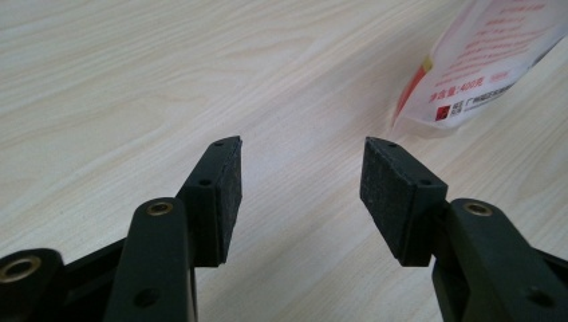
### Is pixel (48, 19) in front of pixel (445, 57), as seen from the camera?
Nope

### Is pixel (235, 146) in front of pixel (173, 66), as seen from the camera?
Yep

### Is pixel (81, 187) in front of pixel (401, 73), as seen from the camera?
Yep

